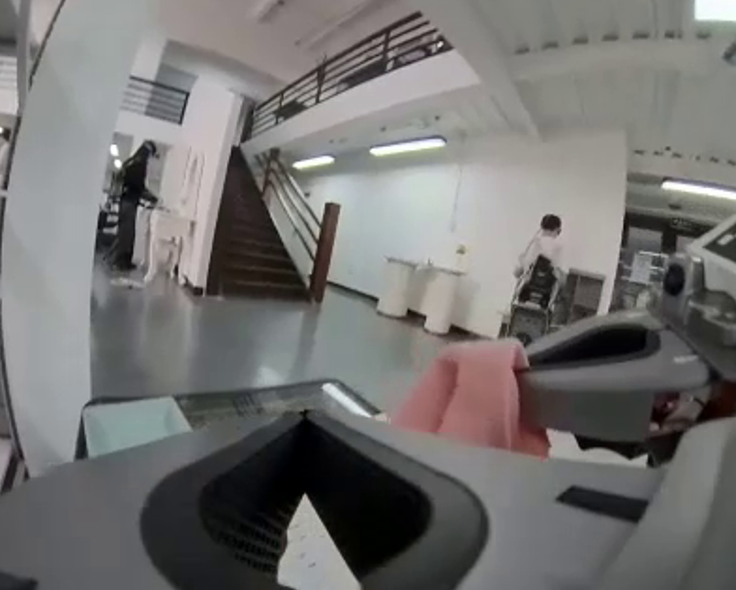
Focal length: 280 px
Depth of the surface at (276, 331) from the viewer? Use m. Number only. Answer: 2.27
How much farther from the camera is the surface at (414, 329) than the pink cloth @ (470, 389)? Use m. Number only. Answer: 3.13
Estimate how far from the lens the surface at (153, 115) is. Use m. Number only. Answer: 3.77
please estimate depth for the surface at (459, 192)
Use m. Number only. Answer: 3.47
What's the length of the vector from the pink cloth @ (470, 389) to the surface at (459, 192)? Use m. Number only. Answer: 3.76
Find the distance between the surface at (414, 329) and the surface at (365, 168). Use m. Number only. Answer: 2.71
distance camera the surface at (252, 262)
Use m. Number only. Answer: 3.25
